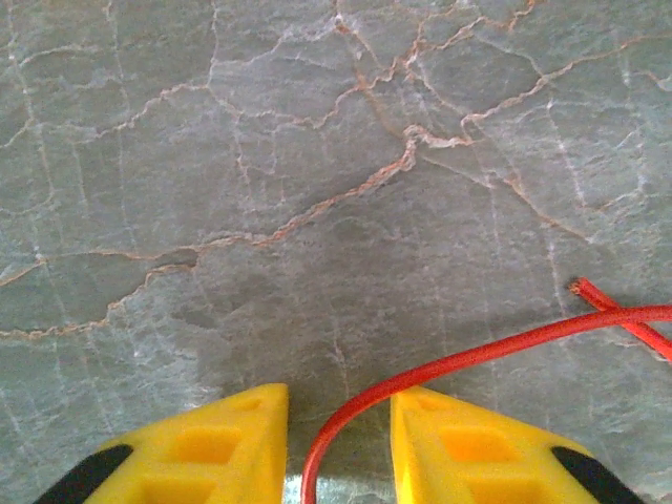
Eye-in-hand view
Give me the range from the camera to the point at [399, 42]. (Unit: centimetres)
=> Its depth is about 8.6cm.
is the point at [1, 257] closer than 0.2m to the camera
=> Yes
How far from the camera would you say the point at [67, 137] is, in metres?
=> The point at [67, 137] sits about 0.091m away.
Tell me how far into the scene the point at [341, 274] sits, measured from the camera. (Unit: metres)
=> It's 0.091m away.
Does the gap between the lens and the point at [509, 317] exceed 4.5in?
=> No
